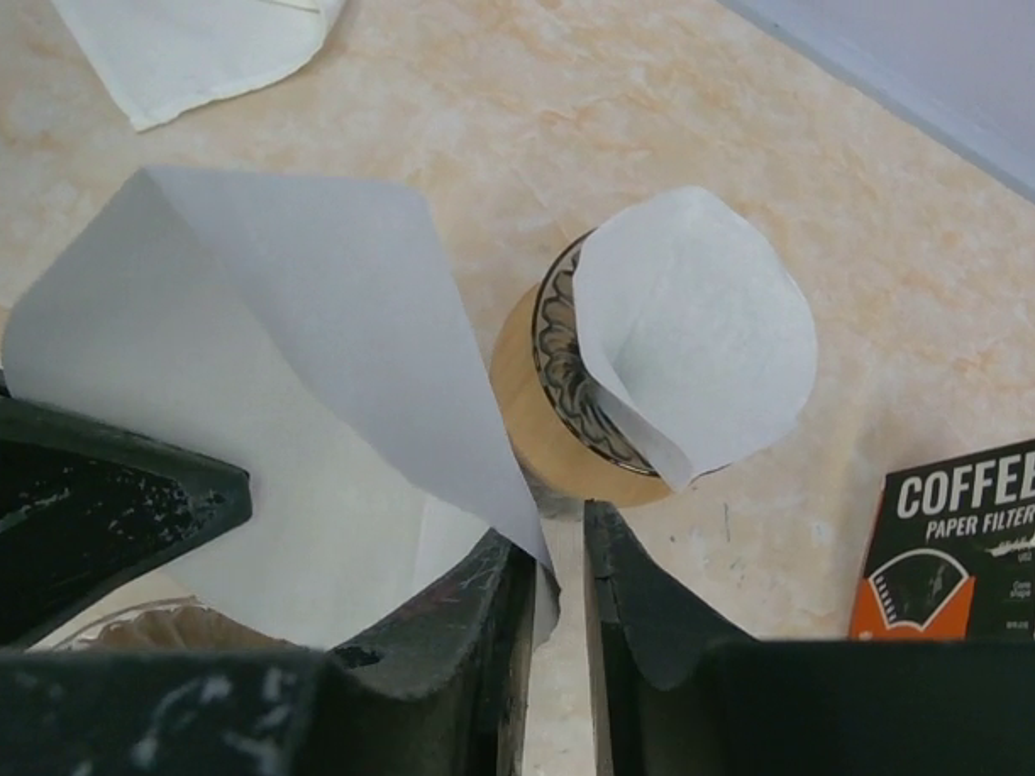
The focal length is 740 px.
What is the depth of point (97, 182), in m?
0.41
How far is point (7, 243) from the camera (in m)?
0.39
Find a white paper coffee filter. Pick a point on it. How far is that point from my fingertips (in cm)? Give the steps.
Where the fingertips would meet: at (561, 513), depth ≈ 14.9 cm
White paper coffee filter: at (693, 309), depth ≈ 32.0 cm
Forward = object depth − fingertip depth = 32.0 − 14.9 = 17.1 cm
Right of the fingertips ≈ 5.3 cm
Down from the fingertips ≈ -6.5 cm
Total distance = √(forward² + right² + down²) = √(17.1² + 5.3² + (-6.5)²) = 19.0 cm
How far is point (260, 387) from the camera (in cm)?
13.6
